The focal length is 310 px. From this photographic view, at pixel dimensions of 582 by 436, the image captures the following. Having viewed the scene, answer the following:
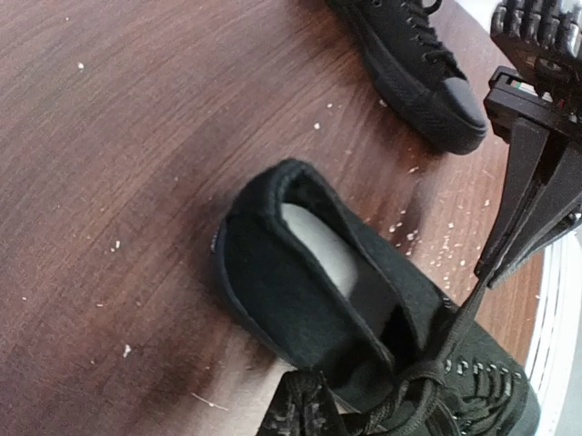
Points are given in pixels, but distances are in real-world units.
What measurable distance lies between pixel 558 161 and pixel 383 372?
129 millimetres

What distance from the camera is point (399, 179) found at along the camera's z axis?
0.20 metres

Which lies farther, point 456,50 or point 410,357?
point 456,50

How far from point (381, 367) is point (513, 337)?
0.642 feet

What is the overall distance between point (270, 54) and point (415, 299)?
174mm

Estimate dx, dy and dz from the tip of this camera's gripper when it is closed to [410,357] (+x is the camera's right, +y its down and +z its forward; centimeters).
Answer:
(4.0, -0.4, 0.9)

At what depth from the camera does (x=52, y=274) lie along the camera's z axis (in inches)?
4.22

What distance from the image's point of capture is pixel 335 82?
198mm

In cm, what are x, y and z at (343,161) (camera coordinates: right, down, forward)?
(2.7, -4.0, 18.2)

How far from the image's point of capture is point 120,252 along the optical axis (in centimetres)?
12.3

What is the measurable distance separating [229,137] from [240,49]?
71 mm

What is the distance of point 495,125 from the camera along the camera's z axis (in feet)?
0.46

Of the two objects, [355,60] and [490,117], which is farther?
[355,60]

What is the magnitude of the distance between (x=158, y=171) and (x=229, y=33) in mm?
114

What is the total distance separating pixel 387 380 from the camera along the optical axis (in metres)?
0.10

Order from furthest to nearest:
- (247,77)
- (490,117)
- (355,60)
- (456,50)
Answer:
(456,50) → (355,60) → (247,77) → (490,117)

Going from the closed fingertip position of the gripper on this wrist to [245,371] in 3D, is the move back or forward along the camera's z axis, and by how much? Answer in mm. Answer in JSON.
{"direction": "forward", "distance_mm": 38}

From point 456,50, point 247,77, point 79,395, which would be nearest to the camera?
point 79,395

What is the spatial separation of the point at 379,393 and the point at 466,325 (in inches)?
1.84

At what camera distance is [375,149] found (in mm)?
195

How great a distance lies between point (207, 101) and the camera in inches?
6.21

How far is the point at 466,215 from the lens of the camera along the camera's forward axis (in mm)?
218

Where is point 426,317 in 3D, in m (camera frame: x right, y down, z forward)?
(0.050, 0.035, 0.109)

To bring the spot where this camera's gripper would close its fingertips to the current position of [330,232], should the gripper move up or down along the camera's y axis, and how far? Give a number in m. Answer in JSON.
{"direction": "up", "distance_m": 0.051}

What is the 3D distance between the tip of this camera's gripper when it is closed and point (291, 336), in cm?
2.0

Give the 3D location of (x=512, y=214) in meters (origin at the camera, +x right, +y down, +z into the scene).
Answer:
(0.098, -0.006, 0.118)

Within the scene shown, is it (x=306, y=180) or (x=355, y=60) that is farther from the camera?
(x=355, y=60)
